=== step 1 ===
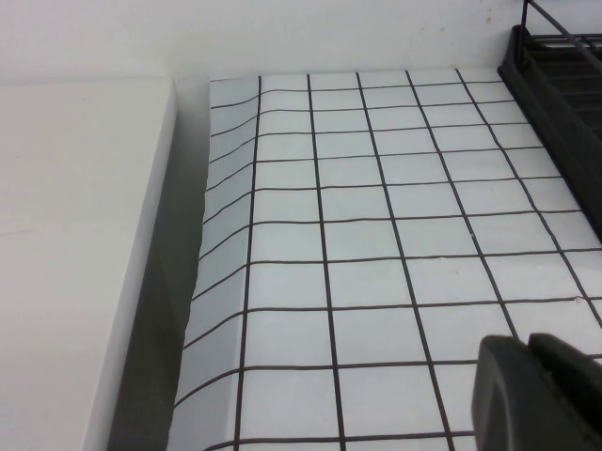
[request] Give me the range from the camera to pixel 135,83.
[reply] Looks like 61.0cm.
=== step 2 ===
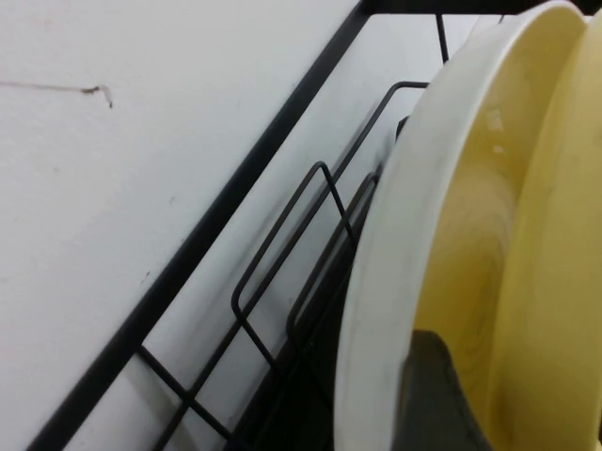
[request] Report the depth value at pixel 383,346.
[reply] 10.6cm, roughly.
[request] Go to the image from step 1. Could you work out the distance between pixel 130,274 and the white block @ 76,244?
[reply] Roughly 5.1cm in a straight line.
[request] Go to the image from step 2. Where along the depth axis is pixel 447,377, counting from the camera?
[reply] Close to 9.3cm.
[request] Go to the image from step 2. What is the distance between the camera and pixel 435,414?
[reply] I'd say 8.3cm.
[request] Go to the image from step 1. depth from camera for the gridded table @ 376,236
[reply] That's 41.3cm.
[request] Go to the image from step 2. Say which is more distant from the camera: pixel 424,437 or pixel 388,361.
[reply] I think pixel 388,361.
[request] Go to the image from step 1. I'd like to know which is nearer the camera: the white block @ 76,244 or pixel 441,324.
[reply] pixel 441,324
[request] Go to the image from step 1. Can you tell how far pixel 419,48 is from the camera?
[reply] Pixel 419,48 sits about 59.6cm away.
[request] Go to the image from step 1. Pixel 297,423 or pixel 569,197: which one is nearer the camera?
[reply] Pixel 297,423 sits closer.
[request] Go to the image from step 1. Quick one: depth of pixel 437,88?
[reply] It's roughly 59.1cm from the lens.
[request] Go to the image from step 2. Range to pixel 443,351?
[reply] Around 10.4cm.
